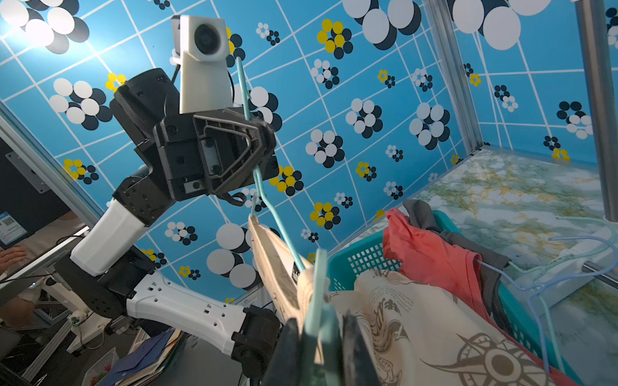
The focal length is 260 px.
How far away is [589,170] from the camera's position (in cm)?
54.2

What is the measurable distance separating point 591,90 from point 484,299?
28.5 cm

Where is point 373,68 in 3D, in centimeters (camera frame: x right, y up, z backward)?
(18.2, 32.7, -72.6)

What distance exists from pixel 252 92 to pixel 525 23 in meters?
0.625

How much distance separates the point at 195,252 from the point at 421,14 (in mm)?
896

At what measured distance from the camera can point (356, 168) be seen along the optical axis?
2.637 ft

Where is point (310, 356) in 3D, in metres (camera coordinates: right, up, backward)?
(0.001, -0.042, -0.075)

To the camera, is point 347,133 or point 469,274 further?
point 347,133

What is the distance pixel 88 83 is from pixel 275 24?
0.451m

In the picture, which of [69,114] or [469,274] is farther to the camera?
[69,114]

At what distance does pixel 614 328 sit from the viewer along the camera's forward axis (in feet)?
1.131

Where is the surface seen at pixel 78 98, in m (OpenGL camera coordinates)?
(-0.525, 0.202, -0.590)

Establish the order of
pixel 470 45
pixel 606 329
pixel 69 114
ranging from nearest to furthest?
pixel 606 329
pixel 69 114
pixel 470 45

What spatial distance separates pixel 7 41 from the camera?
21.05 inches

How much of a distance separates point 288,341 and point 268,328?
0.455m

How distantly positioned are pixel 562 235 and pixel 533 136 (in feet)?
0.997

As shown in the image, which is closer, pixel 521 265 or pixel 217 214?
pixel 521 265

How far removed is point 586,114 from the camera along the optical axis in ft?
1.742

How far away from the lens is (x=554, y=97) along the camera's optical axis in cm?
56.9

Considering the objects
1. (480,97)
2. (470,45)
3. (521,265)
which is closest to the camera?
(521,265)

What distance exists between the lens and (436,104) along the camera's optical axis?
0.802m

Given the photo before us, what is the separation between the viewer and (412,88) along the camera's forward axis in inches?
30.25

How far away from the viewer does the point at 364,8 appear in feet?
2.214
